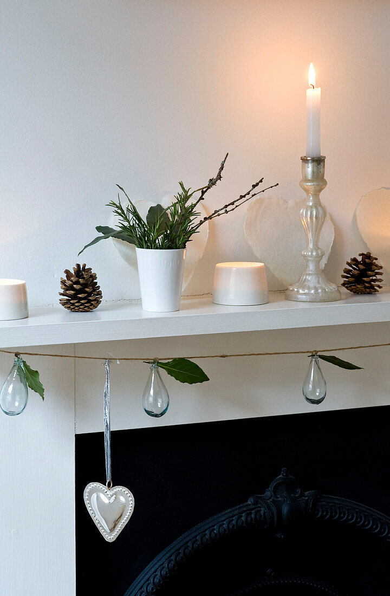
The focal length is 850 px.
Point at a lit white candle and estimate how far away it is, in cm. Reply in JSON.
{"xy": [313, 117], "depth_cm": 121.6}
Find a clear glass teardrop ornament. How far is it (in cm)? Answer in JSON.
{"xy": [155, 394], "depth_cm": 122.1}
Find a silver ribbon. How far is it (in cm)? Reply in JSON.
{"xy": [106, 425], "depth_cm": 125.4}
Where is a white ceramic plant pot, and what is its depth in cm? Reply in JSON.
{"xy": [161, 278], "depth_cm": 118.9}
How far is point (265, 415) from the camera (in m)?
1.394
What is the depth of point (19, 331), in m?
1.133
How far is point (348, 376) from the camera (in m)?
1.421
